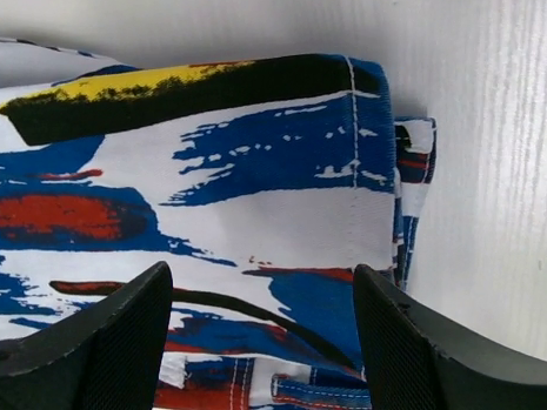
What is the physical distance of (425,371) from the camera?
0.078 meters

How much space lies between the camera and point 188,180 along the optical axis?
181 mm

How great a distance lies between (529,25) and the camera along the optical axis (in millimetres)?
168

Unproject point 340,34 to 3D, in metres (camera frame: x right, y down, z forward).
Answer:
(0.027, -0.068, 0.185)

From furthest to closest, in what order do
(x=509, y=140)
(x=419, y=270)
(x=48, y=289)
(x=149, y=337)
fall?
(x=48, y=289) > (x=419, y=270) > (x=509, y=140) > (x=149, y=337)

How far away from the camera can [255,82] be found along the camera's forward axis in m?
0.163

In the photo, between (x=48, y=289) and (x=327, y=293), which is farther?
(x=48, y=289)

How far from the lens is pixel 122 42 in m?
0.212

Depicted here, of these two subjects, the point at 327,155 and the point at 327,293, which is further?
the point at 327,293

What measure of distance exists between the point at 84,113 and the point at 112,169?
0.025 metres

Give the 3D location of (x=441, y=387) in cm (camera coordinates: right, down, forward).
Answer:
(2.6, 2.8, 7.1)

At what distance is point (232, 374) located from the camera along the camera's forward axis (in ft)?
0.793

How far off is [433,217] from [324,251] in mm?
61

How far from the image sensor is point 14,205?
0.236 metres

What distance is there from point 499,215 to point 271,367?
0.430ft

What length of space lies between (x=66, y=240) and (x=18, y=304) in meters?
0.074

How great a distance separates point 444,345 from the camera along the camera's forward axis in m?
0.080

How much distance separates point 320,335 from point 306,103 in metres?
0.102

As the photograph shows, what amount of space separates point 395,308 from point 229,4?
147 mm

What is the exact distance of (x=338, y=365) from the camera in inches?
8.14

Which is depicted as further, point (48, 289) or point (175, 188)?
point (48, 289)

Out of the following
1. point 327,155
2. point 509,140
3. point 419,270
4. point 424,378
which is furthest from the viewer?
point 419,270

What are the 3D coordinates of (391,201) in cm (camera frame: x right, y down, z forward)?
(4.0, -0.1, 15.6)
